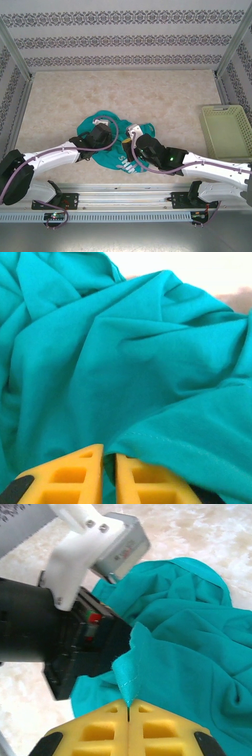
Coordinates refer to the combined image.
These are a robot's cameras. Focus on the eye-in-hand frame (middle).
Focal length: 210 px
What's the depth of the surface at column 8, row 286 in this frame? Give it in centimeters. approximately 15.4 centimeters
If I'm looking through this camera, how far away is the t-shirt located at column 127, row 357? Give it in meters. approximately 0.153 meters
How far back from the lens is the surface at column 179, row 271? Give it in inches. approximately 8.8 inches
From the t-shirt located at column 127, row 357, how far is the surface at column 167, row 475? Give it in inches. approximately 3.9 inches
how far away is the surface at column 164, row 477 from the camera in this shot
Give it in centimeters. approximately 6.7 centimeters
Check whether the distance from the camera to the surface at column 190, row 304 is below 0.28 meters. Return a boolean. true
